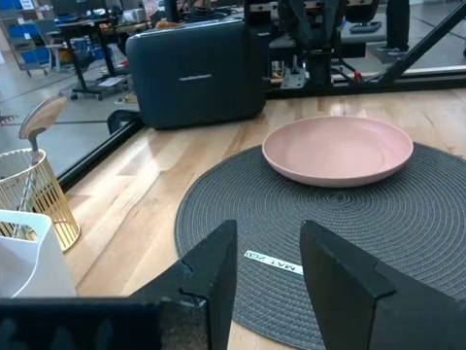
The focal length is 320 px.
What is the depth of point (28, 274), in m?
0.30
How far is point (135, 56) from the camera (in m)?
0.55
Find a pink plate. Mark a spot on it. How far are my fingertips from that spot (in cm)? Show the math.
Where the fingertips would meet: at (269, 233), depth ≈ 11.0 cm
Pink plate: at (327, 151), depth ≈ 45.2 cm
Forward = object depth − fingertip depth = 45.2 − 11.0 = 34.2 cm
Right of the fingertips ≈ 11.5 cm
Down from the fingertips ≈ -5.8 cm
Straight-line distance = √(forward² + right² + down²) = √(34.2² + 11.5² + (-5.8)²) = 36.5 cm
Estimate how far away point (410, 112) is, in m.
0.56
